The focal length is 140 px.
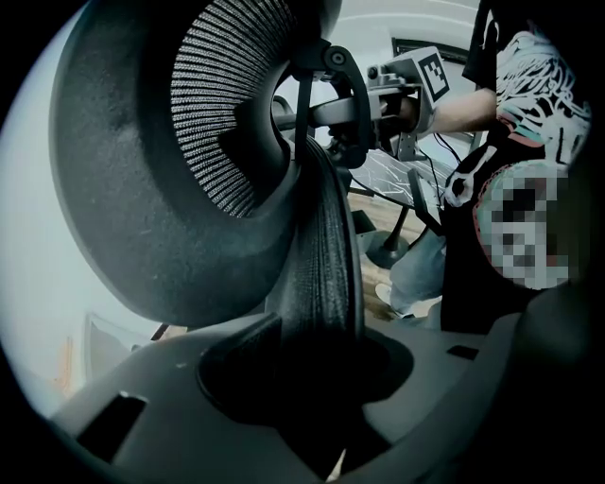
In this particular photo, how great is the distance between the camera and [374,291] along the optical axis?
93.1 centimetres

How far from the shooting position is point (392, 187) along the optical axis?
0.527m

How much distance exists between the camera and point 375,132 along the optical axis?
0.183m

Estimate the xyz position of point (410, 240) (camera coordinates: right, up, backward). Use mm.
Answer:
(1019, 7, -1154)

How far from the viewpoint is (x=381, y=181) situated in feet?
1.875

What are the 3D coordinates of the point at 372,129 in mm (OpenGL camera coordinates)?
(113, 181, -180)

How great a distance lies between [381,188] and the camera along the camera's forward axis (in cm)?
53.0

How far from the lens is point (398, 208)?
1.463 m

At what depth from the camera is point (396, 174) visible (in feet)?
1.957

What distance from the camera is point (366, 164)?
70.3cm

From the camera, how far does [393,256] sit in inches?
40.47
